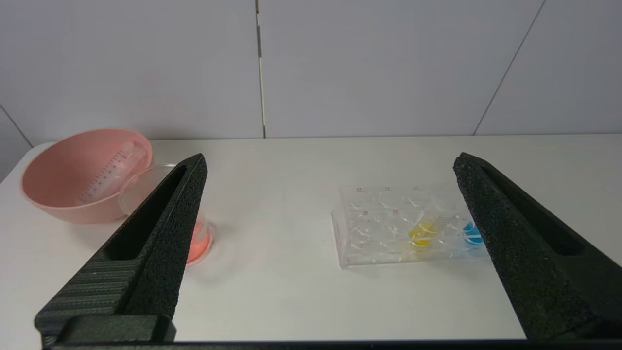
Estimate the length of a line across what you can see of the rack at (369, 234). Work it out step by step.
Actual size: about 9.9 cm
Edges: (404, 186), (411, 262)
Apparent size = sqrt((411 - 404)^2 + (262 - 186)^2) = 76 px
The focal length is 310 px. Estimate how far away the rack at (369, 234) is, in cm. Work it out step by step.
Depth = focal length * actual size / apparent size = 310 * 9.9 / 76 = 40.4 cm
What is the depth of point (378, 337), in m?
0.343
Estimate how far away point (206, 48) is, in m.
0.442
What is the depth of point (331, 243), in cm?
42.4
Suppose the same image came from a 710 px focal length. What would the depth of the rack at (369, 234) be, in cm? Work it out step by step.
Depth = focal length * actual size / apparent size = 710 * 9.9 / 76 = 92.5 cm
